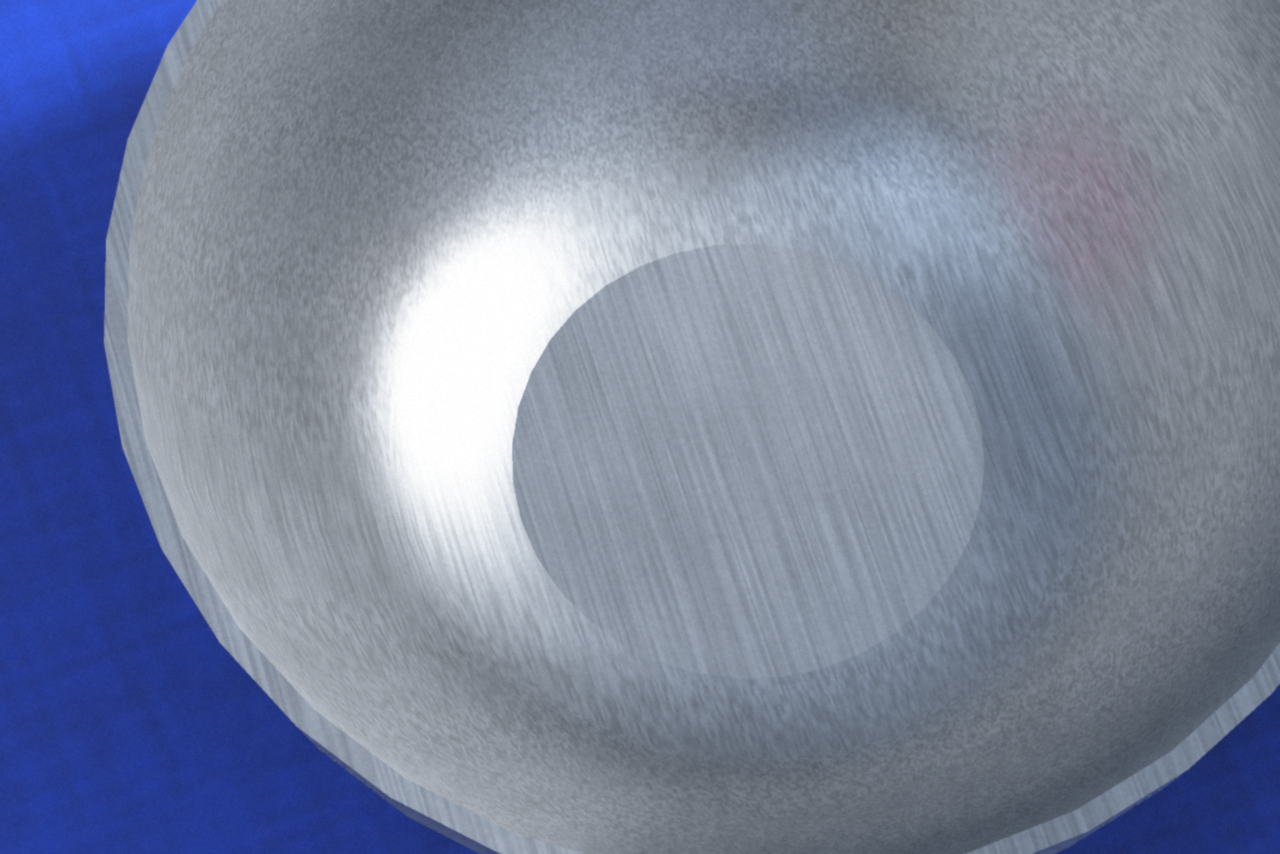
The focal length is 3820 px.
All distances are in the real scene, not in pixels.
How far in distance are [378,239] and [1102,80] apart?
10.6 centimetres

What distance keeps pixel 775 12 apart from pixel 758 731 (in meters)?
0.106

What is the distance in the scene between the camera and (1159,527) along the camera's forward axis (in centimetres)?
53.0

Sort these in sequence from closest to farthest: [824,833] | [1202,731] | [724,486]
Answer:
[1202,731] → [824,833] → [724,486]

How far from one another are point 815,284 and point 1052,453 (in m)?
0.043

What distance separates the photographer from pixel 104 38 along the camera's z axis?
1.904ft

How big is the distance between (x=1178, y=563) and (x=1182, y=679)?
2.5 cm

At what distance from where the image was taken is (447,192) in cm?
55.3

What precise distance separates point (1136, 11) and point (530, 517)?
11.1cm

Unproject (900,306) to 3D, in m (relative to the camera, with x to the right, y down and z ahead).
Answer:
(0.038, -0.018, 0.558)

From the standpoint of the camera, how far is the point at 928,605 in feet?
1.771

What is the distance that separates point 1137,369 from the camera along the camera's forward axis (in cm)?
54.3

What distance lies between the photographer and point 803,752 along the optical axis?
52.8 centimetres

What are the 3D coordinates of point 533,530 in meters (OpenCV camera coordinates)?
(-0.015, 0.015, 0.544)

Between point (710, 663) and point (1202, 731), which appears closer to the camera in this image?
point (1202, 731)

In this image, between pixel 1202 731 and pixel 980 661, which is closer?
pixel 1202 731

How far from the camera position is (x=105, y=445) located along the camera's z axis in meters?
0.554

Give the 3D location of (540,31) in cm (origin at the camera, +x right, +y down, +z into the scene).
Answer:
(-1.4, -5.7, 55.3)

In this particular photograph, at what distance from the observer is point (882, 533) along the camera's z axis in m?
0.544

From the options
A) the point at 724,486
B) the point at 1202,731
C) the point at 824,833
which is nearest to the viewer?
the point at 1202,731

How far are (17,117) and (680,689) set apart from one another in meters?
0.136

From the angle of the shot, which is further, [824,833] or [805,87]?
[805,87]

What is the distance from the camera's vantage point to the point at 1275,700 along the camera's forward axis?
53.9 centimetres
